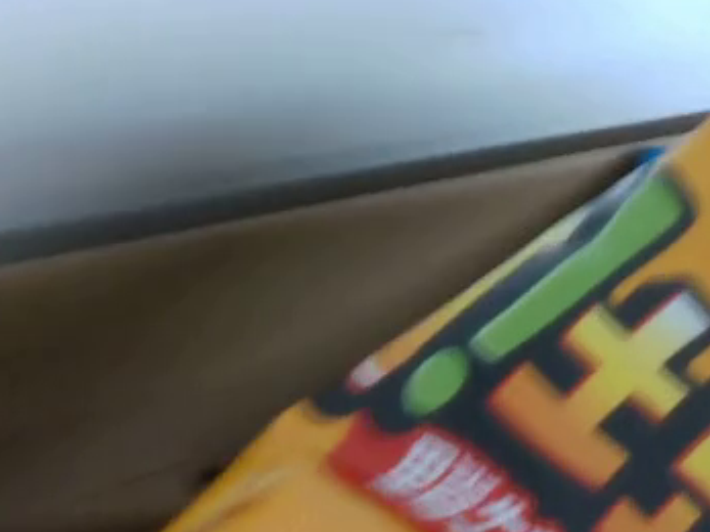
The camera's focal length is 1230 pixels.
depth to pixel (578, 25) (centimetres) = 31.3
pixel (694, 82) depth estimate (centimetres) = 35.6
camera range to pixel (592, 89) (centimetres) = 34.0
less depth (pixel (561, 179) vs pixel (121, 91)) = pixel (121, 91)
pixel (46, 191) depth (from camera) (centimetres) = 28.8
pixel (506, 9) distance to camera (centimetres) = 29.7
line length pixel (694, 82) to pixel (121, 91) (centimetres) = 17.3
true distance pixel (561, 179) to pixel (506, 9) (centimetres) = 5.2
